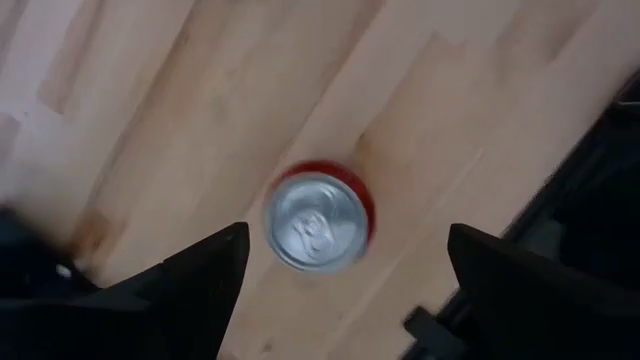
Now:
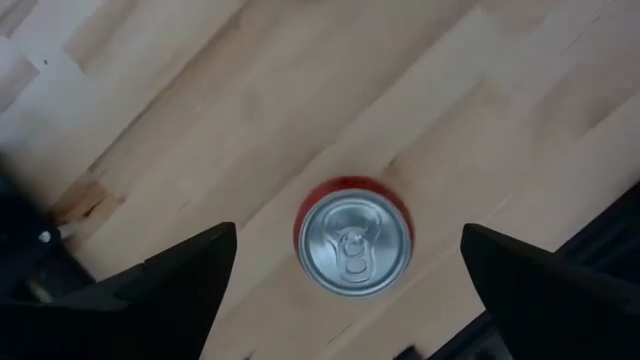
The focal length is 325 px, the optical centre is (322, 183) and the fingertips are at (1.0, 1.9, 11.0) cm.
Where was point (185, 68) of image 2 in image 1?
[150, 90]
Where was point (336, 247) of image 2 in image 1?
[299, 230]
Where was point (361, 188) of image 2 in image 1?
[312, 171]
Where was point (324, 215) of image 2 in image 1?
[285, 204]
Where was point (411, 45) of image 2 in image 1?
[355, 19]
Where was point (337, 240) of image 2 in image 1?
[299, 224]
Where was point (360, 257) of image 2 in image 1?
[322, 234]
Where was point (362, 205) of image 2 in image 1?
[315, 187]
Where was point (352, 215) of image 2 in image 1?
[307, 198]
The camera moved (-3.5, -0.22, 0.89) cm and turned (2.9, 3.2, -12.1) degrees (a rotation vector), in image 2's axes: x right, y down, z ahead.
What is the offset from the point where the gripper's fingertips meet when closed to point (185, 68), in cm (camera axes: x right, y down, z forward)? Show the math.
Match in image 1: (150, 90)
Lens distortion: small
With the camera's turn undone = (150, 90) rotated by (-2.9, -3.2, 12.1) degrees = (151, 69)
Disparity in x = 151 - 185 = -34 px
Pixels from centre = 151 - 322 = -171 px
Depth = (focal length * move right - pixels from centre * move ahead) / disparity = (325 * (-3.5) - (-171) * 0.89) / (-34) = (-1137.5 - (-152.19)) / (-34) = -985.31 / (-34) = 29.0 cm
Right of the camera: about -12.4 cm
Down from the camera: about -10.4 cm
From the fingertips = (right, down, depth) - fingertips = (-12.4, -10.4, 29.0) - (1.0, 1.9, 11.0) = (-13.4, -12.3, 18.0) cm
Would closing now pinch that exact spot? no
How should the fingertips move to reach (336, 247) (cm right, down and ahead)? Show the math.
Match in image 1: (299, 230)
Lens distortion: small
With the camera's turn undone = (299, 230) rotated by (-2.9, -3.2, 12.1) degrees = (269, 239)
Disparity in x = 269 - 336 = -67 px
Pixels from centre = 269 - 322 = -53 px
Depth = (focal length * move right - pixels from centre * move ahead) / disparity = (325 * (-3.5) - (-53) * 0.89) / (-67) = (-1137.5 - (-47.17)) / (-67) = -1090.33 / (-67) = 16.3 cm
Right of the camera = (x - centre x) * depth / focal length = (336 - 322) * 16.3 / 325 = 0.7 cm
Down from the camera = (y - centre y) * depth / focal length = (247 - 183) * 16.3 / 325 = 3.2 cm
From the fingertips = (right, down, depth) - fingertips = (0.7, 3.2, 16.3) - (1.0, 1.9, 11.0) = (-0.3, 1.3, 5.3) cm
Would closing now pinch that exact spot? no
